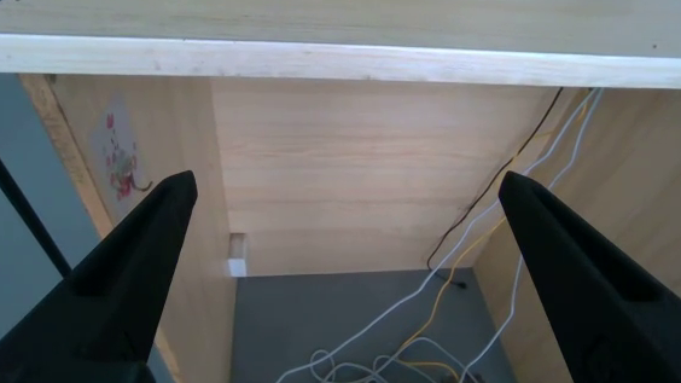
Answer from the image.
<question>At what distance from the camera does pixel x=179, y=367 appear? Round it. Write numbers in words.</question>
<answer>forty-six centimetres</answer>
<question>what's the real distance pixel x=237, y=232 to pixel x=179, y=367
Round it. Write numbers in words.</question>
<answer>fifty-five centimetres</answer>
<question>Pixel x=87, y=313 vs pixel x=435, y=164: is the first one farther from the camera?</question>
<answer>nope</answer>
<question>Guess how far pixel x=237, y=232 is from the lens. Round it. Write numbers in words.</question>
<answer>one hundred centimetres</answer>
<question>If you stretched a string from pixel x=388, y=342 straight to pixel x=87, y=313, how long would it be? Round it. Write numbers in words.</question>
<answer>one hundred nine centimetres</answer>
